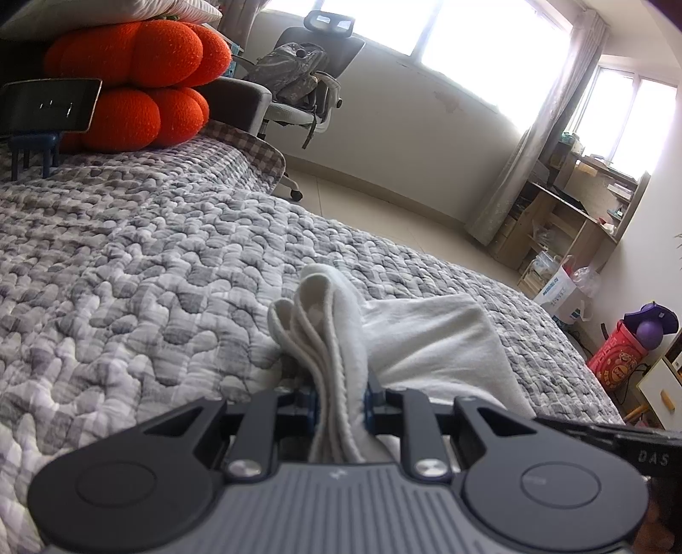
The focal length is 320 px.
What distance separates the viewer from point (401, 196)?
7.450 ft

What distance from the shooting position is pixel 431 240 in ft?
6.40

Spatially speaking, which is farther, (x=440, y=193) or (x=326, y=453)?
(x=440, y=193)

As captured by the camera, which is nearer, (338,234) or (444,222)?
(338,234)

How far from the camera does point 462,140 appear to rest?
2.03 metres

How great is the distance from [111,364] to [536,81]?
2937 mm

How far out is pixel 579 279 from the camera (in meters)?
1.44

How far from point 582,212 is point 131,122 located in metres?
2.18

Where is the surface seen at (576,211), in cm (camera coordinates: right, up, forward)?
(156.2, 58.2, 159.3)

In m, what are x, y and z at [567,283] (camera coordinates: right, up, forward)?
(1.301, 0.098, 1.461)

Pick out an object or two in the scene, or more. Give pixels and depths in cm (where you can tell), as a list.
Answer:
- stand [47,107]
- white garment [426,341]: 19.8 cm
- grey quilted bed [149,256]: 19.1 cm
- wooden desk [576,222]

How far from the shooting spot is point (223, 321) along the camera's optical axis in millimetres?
169

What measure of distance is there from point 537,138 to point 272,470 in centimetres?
257.6

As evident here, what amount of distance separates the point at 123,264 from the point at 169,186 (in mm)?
154

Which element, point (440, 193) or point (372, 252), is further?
point (440, 193)

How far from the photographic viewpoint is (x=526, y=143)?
1.86 meters

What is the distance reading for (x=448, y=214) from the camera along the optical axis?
93.35 inches

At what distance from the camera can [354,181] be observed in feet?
7.16
